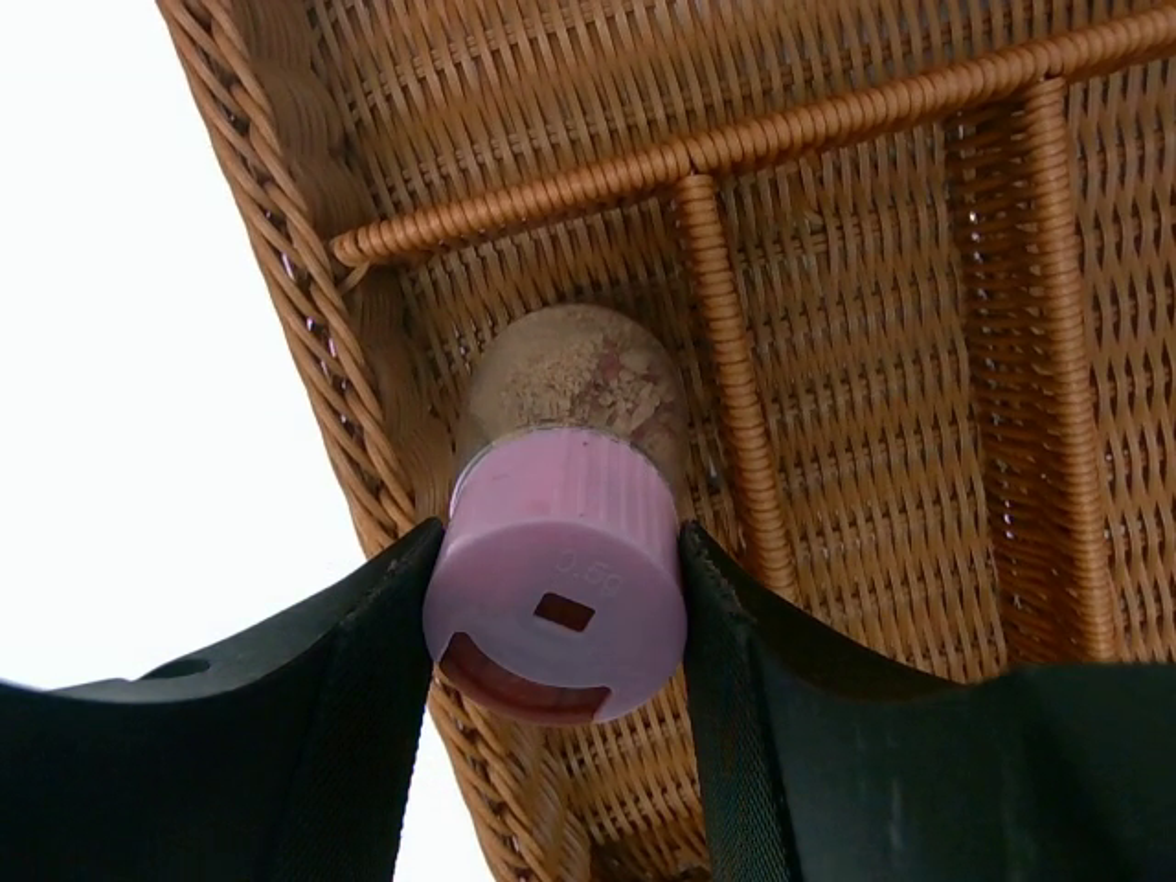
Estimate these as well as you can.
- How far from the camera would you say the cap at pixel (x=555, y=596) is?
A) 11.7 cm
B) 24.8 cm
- A
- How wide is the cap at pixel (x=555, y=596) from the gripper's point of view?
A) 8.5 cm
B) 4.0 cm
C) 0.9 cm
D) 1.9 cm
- B
